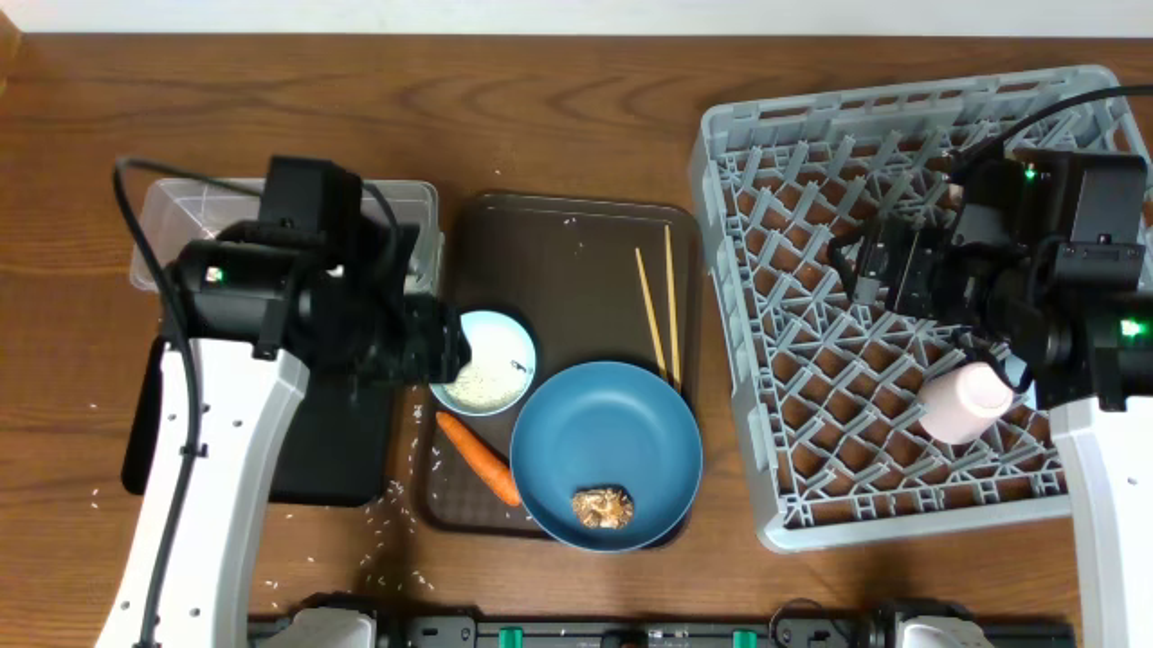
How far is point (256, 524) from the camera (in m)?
0.445
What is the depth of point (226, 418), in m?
0.424
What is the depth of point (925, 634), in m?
0.649
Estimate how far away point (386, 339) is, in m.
0.592
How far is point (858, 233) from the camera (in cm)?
63.3
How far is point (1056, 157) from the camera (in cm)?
48.6
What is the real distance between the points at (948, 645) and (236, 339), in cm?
55.3
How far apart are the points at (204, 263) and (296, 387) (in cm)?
8.4
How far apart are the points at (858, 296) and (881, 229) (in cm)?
5.2
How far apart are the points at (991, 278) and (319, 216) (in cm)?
44.3
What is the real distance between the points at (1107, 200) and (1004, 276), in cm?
8.2
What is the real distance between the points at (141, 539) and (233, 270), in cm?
14.4
